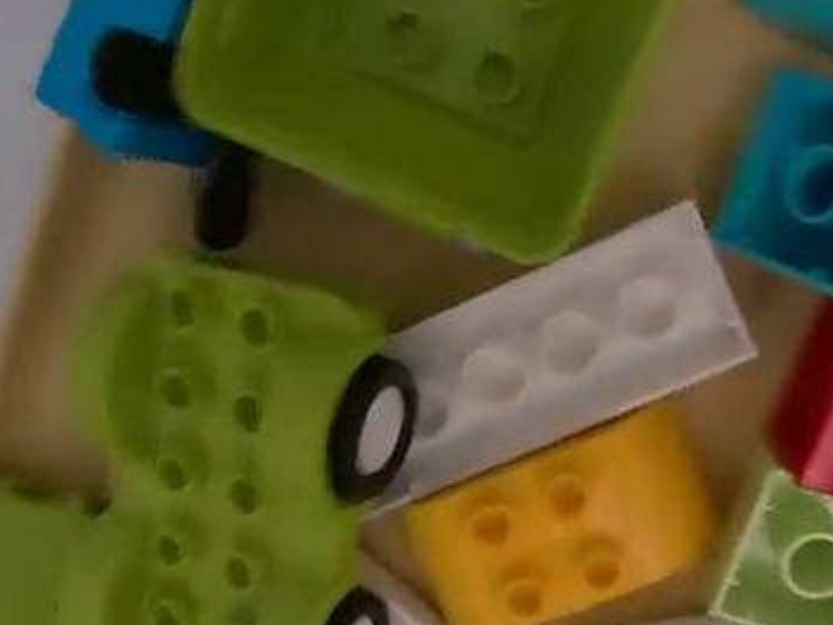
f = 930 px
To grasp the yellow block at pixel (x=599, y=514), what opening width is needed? about 32 millimetres
